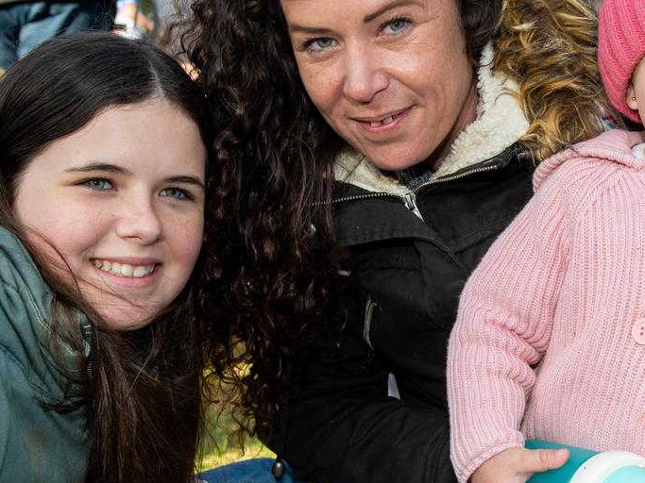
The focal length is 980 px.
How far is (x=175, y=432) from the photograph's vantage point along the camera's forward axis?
6.92 feet

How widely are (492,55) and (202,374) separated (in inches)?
38.8

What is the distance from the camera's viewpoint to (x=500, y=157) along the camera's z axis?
2.04 m

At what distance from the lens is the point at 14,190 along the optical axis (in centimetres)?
197

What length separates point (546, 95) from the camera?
2.01 metres

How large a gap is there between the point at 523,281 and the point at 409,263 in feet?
1.22

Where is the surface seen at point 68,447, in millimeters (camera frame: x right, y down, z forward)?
(-472, 383, 1873)

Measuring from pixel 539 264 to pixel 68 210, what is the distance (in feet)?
2.95

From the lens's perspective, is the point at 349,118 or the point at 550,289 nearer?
the point at 550,289

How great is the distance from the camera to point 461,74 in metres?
2.10

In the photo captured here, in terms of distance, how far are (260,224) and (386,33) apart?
0.51 meters

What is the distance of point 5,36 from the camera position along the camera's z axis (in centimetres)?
380

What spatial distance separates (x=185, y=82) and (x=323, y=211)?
0.41m

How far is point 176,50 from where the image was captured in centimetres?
237

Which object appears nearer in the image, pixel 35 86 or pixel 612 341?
pixel 612 341

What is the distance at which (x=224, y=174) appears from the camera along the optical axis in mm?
2158

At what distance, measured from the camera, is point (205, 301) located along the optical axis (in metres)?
2.26

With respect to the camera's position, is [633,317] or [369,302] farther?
[369,302]

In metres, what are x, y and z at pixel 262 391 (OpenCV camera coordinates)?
(-0.14, 0.35, 2.29)

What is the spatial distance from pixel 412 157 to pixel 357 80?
8.4 inches

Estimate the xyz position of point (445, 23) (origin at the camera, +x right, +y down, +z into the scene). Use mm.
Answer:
(260, -463, 2045)
